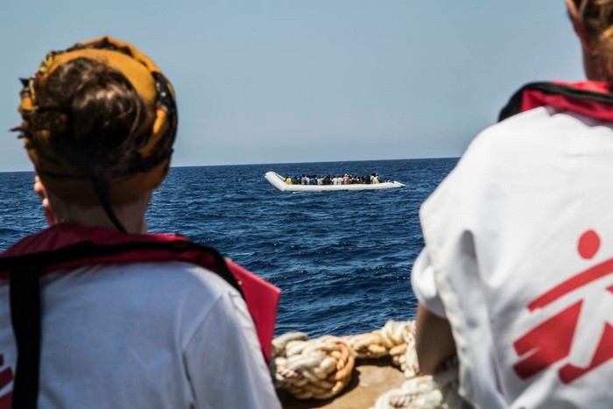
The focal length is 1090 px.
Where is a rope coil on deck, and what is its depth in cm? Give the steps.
Pixel: (312, 365)
Edges: (272, 360), (352, 370)
Apparent span = √((352 - 272)² + (370 - 360)²) = 81 px
Actual span ≈ 18.5 cm
Depth = focal length · actual span / apparent span = 1090 · 18.5 / 81 = 249.0 cm
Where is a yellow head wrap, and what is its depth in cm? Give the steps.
Pixel: (143, 152)
Edges: (88, 205), (123, 44)
Apparent span = √((123 - 88)² + (205 - 44)²) = 165 px
Actual span ≈ 26.6 cm
Depth = focal length · actual span / apparent span = 1090 · 26.6 / 165 = 175.7 cm
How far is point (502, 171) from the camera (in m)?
1.639
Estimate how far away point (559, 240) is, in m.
1.611
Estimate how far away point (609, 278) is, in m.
1.599
